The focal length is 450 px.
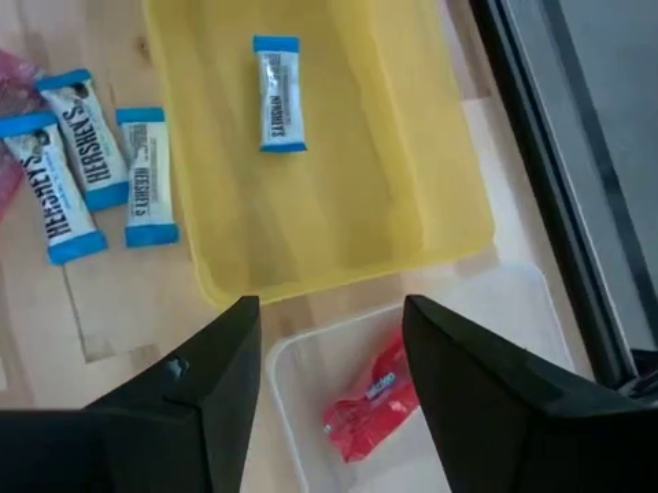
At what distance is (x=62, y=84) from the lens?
0.272 m

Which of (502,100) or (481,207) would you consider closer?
(481,207)

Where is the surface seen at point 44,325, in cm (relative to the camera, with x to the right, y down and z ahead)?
(-17.2, 4.8, 25.9)

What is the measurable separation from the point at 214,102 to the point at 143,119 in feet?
0.170

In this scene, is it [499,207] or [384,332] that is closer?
[384,332]

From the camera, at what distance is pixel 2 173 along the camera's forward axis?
0.259 meters

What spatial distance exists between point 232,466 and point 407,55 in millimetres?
328

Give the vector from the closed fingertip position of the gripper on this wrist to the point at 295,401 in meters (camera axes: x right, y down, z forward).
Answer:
(-0.026, 0.086, 0.189)

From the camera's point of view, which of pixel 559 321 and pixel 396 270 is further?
pixel 559 321

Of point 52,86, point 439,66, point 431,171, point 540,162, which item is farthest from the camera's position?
point 540,162

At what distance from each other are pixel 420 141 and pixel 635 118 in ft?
5.660

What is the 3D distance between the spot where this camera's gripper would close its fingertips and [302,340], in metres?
0.203

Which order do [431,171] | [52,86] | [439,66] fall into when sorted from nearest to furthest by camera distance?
[52,86]
[439,66]
[431,171]

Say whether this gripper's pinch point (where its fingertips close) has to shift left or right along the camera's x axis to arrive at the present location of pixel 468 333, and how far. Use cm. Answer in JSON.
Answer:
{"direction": "right", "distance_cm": 2.2}

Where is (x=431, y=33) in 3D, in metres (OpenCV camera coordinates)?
(0.069, -0.144, 0.306)

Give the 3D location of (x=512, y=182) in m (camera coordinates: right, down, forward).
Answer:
(0.150, -0.052, 0.377)

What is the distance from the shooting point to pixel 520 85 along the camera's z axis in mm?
373

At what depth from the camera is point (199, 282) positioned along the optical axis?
290 millimetres

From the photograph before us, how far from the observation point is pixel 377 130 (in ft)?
1.136

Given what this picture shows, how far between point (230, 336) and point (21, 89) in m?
0.284

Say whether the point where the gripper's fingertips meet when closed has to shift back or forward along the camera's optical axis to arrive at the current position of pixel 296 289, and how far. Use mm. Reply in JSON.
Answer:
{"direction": "forward", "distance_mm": 197}

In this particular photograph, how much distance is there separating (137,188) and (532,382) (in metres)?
0.258

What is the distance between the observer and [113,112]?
28.8 cm

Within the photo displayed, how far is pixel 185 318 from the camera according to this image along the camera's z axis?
0.934ft

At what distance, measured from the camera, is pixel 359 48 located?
351 mm

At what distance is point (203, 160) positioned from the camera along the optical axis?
302mm

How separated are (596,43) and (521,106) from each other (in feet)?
5.432
